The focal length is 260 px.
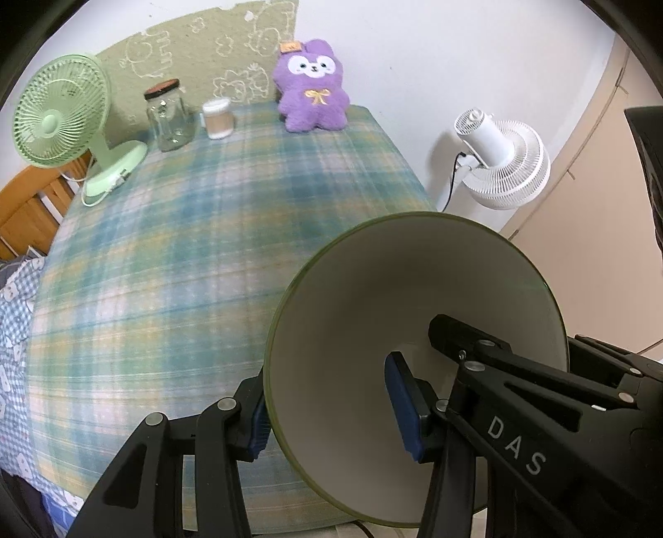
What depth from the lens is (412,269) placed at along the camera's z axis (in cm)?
12.2

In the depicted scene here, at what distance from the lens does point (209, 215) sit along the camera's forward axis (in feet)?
0.983

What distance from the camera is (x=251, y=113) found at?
0.439 metres

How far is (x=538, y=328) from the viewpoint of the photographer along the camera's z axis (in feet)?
0.290

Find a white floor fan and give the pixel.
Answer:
(505, 166)

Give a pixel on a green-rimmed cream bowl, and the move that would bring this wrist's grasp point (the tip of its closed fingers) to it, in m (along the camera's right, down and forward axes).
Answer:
(414,306), offset (0.043, -0.025, 0.001)

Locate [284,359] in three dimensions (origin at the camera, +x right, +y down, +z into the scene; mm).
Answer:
(-18, 26, 89)

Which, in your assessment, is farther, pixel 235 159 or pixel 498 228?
pixel 498 228

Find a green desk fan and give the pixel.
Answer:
(61, 112)

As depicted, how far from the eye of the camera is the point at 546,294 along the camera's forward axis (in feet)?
0.278

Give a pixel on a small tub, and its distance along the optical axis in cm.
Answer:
(217, 118), 35.0 cm

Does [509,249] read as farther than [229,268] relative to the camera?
No

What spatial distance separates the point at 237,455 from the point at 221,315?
0.201 meters

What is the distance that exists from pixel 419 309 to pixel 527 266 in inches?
2.46

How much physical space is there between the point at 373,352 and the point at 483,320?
6.1cm

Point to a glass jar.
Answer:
[167,116]

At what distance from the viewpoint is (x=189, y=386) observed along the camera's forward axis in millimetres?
205

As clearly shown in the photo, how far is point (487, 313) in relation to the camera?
11.3 cm

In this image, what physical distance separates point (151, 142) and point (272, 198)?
1.280 ft

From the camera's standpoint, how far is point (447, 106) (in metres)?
0.529

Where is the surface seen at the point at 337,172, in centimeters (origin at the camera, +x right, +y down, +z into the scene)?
(0.5, -17.7, 35.9)

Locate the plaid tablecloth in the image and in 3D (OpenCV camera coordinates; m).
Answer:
(206, 232), at (-0.160, -0.071, 0.287)

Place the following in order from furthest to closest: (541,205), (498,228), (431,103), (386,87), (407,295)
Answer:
(498,228) → (541,205) → (431,103) → (386,87) → (407,295)
